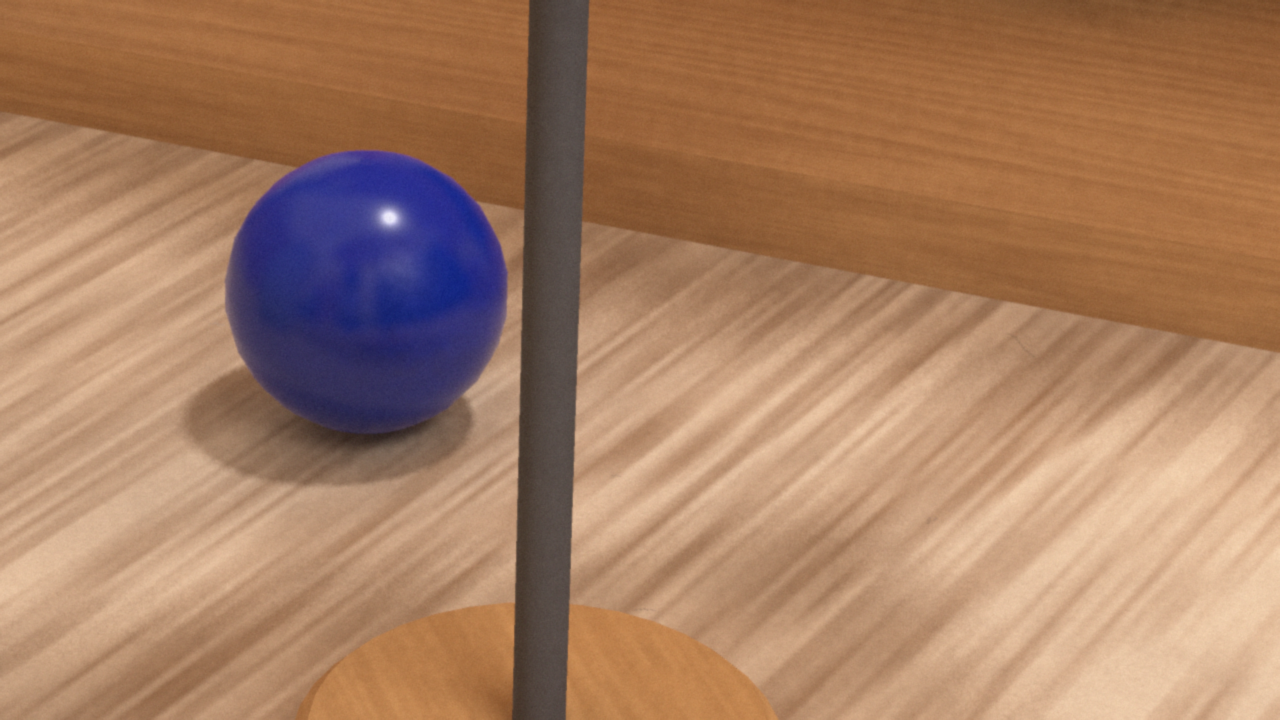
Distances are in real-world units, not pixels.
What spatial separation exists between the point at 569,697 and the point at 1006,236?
144 millimetres

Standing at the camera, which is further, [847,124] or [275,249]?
[847,124]

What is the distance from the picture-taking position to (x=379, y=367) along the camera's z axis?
451 mm

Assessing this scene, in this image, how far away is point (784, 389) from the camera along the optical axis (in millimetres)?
489

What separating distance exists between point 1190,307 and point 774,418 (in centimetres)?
7.2

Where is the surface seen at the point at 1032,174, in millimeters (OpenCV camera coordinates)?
(62, -29, 524)

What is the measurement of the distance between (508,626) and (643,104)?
0.151m

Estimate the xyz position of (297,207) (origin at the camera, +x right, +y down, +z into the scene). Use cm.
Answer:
(-4.7, -2.1, 45.4)

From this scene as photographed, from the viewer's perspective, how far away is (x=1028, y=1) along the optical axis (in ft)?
1.937

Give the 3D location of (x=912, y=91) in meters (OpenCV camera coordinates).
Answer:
(0.045, -0.045, 0.552)

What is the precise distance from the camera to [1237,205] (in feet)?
1.693

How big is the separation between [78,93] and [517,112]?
0.259 feet

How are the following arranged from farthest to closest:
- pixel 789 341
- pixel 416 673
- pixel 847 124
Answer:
pixel 847 124 → pixel 789 341 → pixel 416 673

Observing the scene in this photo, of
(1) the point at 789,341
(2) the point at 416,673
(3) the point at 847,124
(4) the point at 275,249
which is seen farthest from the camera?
(3) the point at 847,124

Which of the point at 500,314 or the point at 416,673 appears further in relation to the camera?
the point at 500,314

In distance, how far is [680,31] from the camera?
572 mm

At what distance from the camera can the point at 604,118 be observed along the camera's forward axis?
0.537m

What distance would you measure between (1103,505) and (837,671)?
2.35 inches

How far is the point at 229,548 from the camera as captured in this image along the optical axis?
0.443m

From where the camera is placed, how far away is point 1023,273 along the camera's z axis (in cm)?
51.5

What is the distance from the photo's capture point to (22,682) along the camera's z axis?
412 mm
